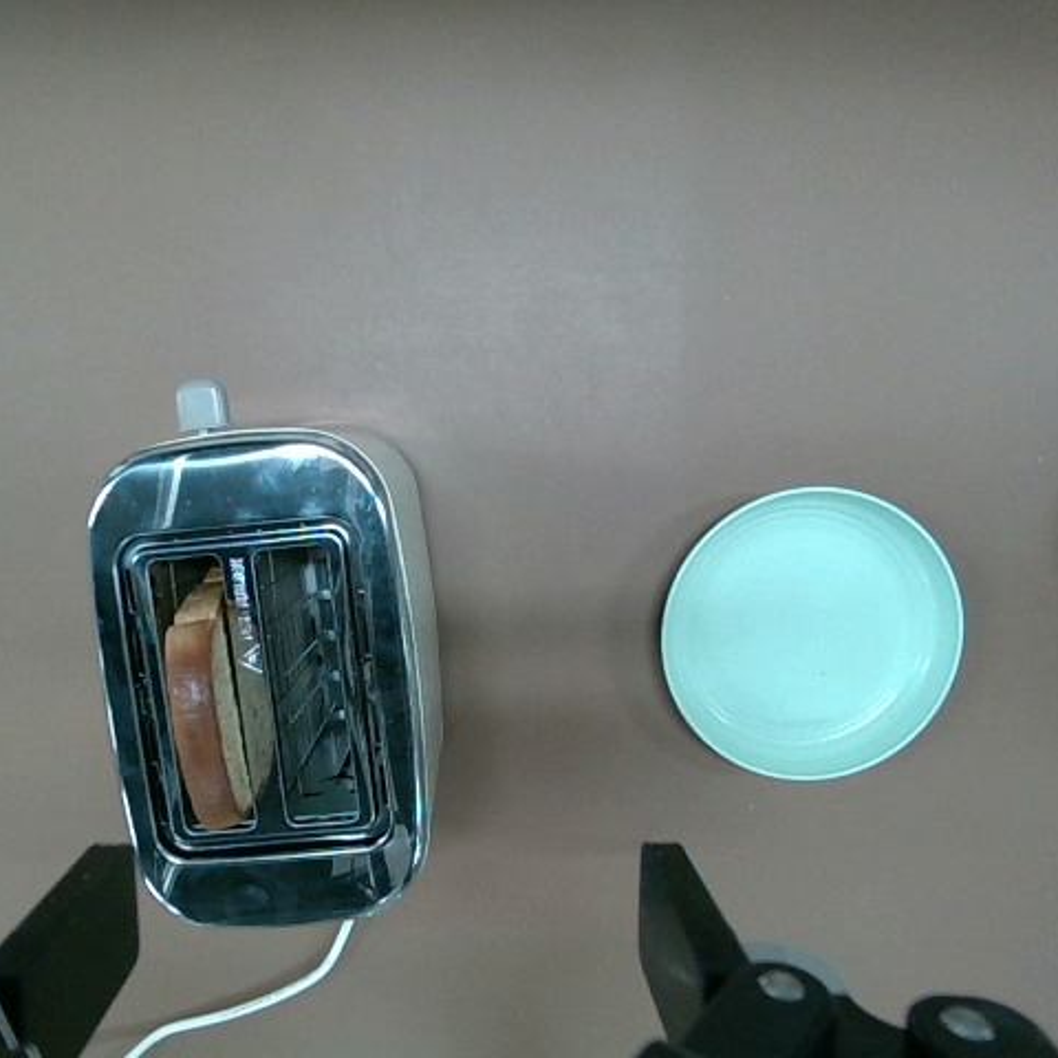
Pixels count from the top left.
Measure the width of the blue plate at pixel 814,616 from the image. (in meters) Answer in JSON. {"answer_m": 0.20}
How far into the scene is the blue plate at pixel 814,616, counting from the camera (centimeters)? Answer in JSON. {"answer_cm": 58}
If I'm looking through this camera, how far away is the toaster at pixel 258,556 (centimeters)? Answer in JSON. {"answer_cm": 41}
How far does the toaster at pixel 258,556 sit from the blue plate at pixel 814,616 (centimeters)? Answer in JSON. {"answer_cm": 38}
